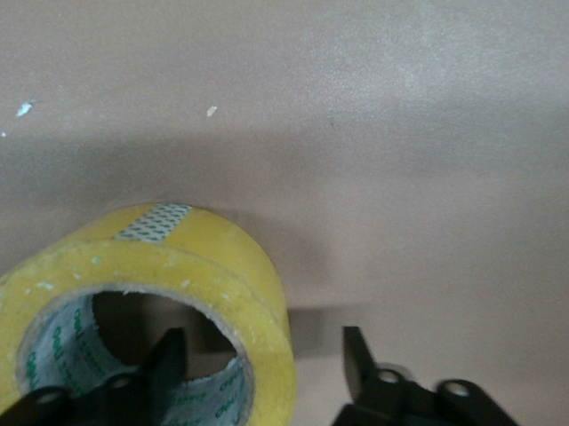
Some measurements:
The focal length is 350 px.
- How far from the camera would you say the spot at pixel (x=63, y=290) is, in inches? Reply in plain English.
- In this image, the depth of the spot at pixel (x=63, y=290) is roughly 4.1 inches.
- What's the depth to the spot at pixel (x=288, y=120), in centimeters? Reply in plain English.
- Measured from the camera, the spot at pixel (x=288, y=120) is 14.1 centimeters away.
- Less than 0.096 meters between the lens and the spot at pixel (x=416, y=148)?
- no
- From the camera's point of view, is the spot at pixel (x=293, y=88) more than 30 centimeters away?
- no
